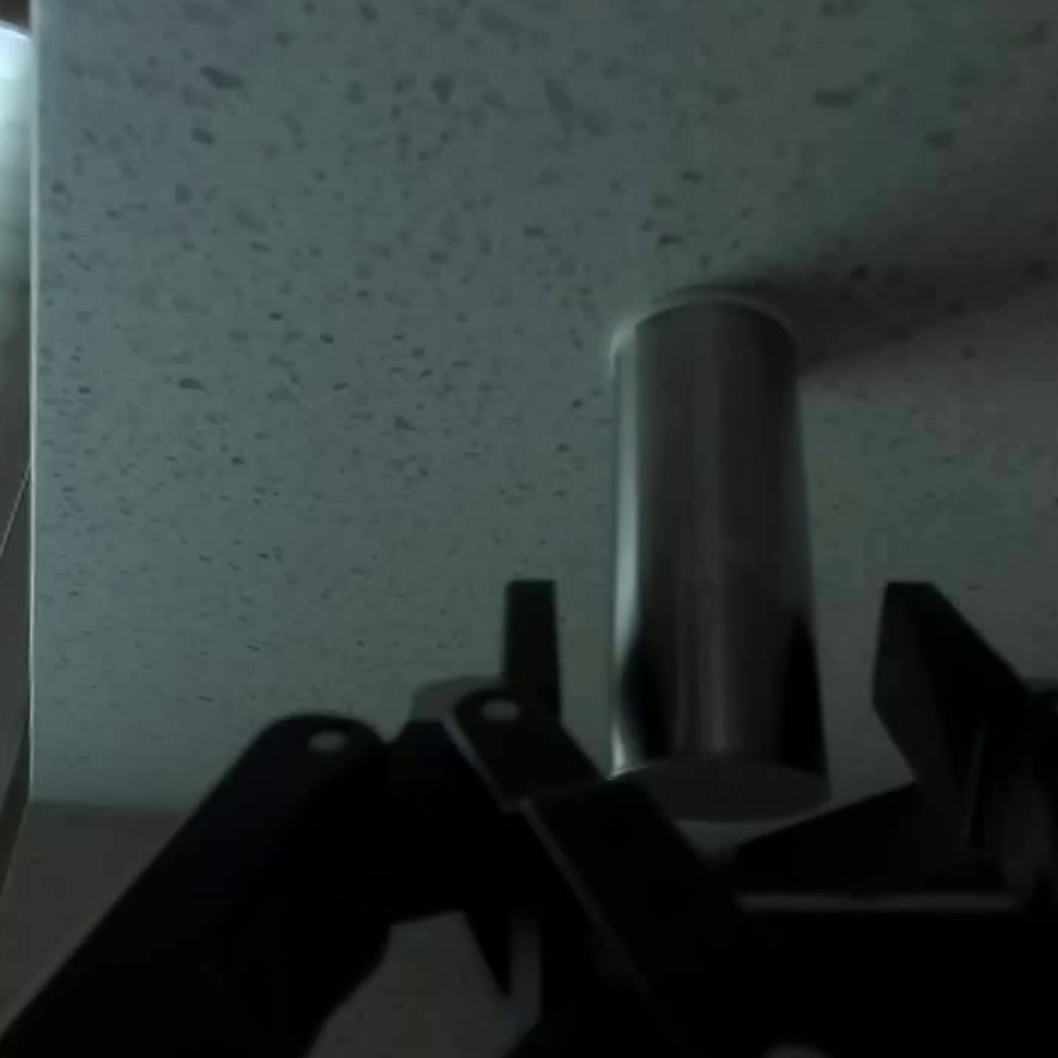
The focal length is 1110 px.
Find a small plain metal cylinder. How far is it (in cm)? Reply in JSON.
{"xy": [716, 516], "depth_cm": 16.4}
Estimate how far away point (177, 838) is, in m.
0.102
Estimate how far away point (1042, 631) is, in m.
0.288
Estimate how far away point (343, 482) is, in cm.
24.5
